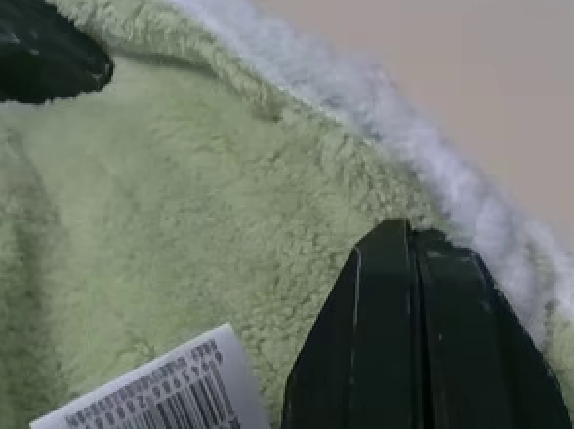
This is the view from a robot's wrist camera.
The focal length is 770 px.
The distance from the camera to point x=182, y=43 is 6.3 inches.
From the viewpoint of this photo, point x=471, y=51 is 7.8 inches away.
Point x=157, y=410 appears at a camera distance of 3.8 inches.
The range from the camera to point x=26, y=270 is 4.9 inches.
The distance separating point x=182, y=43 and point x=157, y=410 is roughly 3.4 inches.
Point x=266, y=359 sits 4.4 inches from the camera.
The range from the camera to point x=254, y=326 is 4.6 inches.
